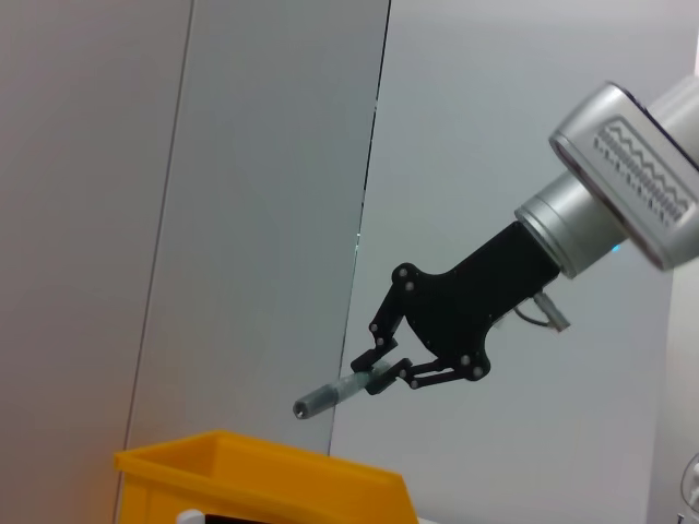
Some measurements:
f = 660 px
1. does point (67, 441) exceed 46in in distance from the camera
no
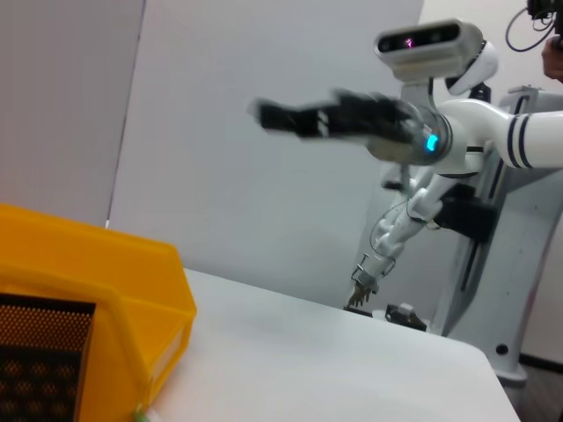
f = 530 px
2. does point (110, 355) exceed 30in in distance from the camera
no
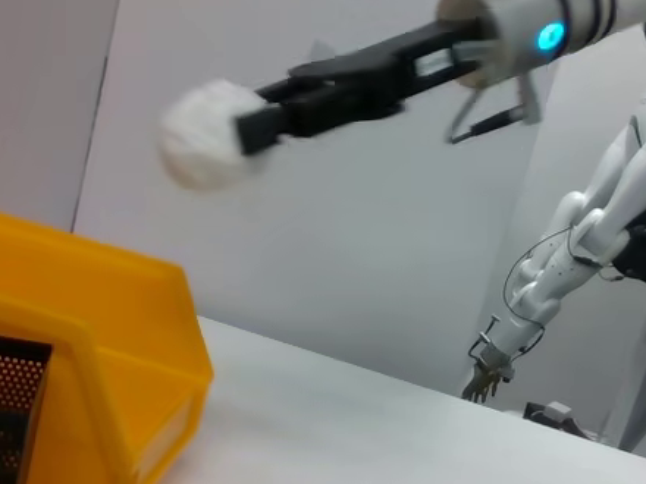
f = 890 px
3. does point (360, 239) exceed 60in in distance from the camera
no
